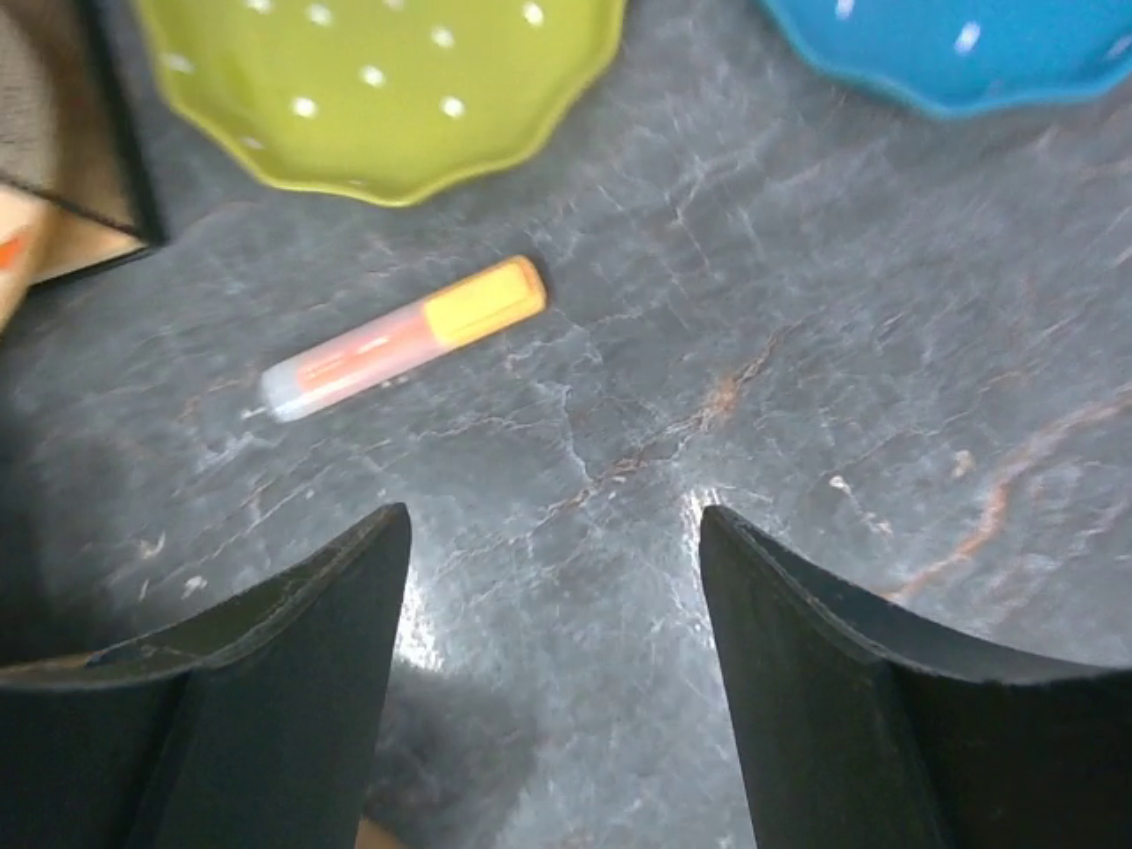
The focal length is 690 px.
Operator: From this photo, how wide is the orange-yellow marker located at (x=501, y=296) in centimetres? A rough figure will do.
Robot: 2
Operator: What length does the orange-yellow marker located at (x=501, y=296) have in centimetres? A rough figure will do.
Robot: 12
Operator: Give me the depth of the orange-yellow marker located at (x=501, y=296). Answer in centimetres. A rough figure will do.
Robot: 26
